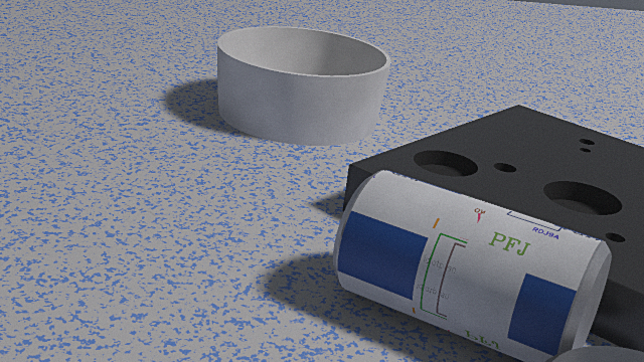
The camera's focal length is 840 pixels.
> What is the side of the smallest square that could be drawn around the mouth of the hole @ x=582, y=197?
47 millimetres
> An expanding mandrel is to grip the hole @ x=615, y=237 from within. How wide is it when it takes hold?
11 millimetres
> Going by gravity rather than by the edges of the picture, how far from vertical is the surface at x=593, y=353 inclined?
90 degrees
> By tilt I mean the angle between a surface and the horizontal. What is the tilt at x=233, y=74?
87 degrees
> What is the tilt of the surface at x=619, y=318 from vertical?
0 degrees
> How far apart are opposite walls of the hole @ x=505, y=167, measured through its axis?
15 millimetres
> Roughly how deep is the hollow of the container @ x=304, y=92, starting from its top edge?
48 millimetres
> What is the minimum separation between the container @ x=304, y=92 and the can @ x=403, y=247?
166 millimetres
